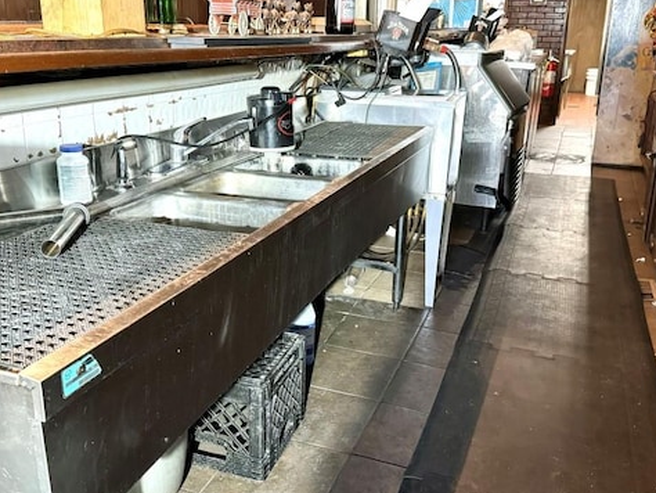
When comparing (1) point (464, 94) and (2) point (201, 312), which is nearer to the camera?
(2) point (201, 312)

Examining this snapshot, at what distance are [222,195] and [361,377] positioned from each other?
112cm

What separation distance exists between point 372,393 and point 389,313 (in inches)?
30.7

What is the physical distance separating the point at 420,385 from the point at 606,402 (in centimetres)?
72

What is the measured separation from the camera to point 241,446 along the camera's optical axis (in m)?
2.08

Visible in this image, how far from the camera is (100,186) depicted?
1.95 metres

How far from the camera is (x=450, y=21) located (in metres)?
5.90

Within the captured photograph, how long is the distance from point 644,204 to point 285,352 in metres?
3.92

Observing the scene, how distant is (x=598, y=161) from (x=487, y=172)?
3.11 m

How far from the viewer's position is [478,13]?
6214 millimetres

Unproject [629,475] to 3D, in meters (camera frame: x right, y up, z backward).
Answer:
(0.98, -0.75, -2.18)

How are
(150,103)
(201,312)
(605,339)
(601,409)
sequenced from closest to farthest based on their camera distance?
(201,312) → (150,103) → (601,409) → (605,339)

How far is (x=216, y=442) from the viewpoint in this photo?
2.11 meters

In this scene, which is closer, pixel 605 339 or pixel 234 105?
pixel 234 105

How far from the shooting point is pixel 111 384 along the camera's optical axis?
1.04 m

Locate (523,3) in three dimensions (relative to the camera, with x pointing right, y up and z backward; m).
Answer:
(2.67, 3.32, -9.24)

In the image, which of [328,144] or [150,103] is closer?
[150,103]

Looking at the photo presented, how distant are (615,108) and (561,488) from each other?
5.68 meters

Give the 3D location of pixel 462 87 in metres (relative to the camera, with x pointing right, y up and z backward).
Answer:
(0.86, 1.01, -4.30)

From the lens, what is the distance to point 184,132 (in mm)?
2320

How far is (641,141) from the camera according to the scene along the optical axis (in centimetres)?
651

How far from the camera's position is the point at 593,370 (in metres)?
2.88

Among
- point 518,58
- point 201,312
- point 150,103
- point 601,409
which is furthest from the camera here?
point 518,58
